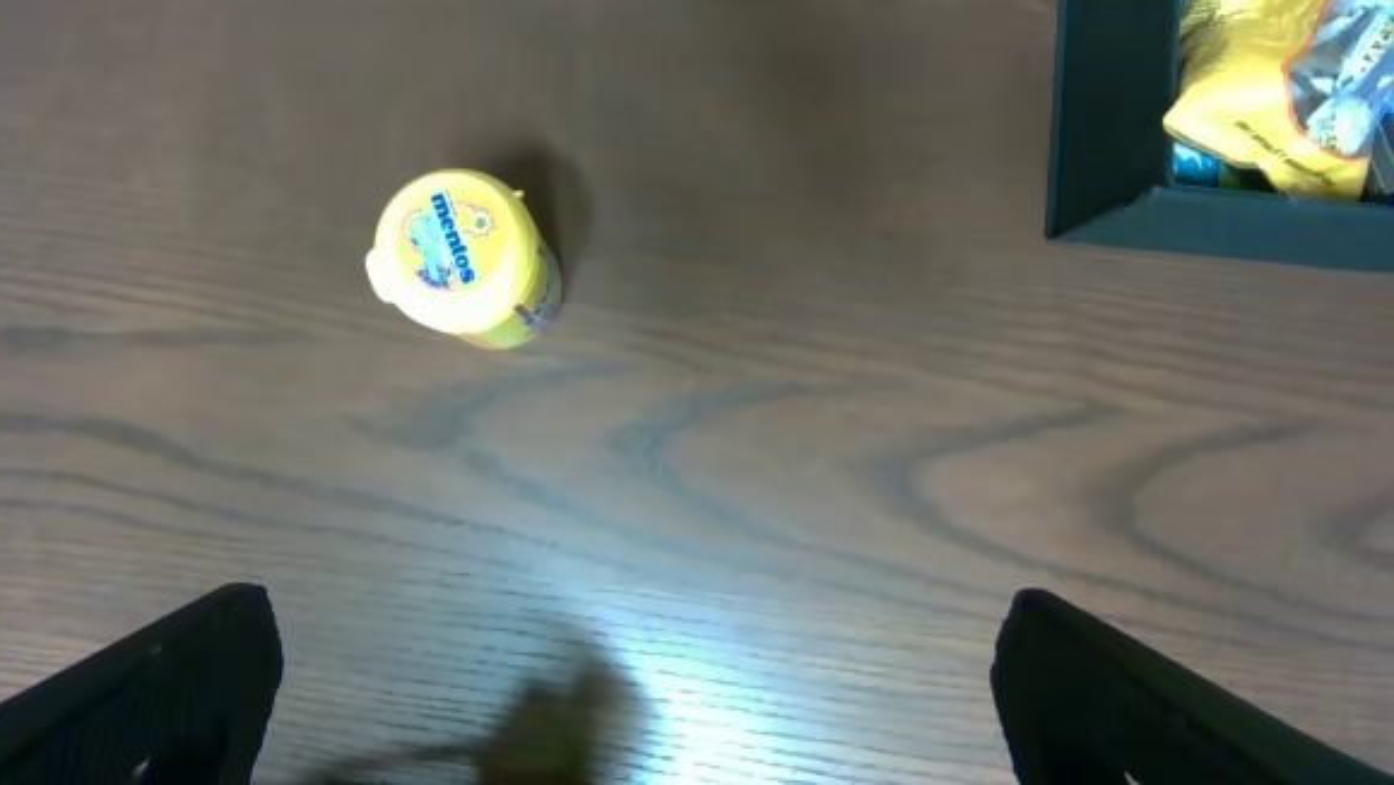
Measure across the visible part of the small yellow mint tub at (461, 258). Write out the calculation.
True size ≈ 5.3 cm
Edges: (437, 328), (507, 188)
Size in the image = √((507 − 437)² + (328 − 188)²) = 157 px
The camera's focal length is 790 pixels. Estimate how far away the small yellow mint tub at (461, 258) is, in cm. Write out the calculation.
Depth = focal length × true size ÷ size in the image = 790 × 5.3 ÷ 157 = 26.7 cm
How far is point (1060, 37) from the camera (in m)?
0.354
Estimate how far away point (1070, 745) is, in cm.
7.9
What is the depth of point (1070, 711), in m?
0.079
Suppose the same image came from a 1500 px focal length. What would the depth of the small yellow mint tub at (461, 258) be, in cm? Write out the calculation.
Depth = focal length × true size ÷ size in the image = 1500 × 5.3 ÷ 157 = 50.6 cm
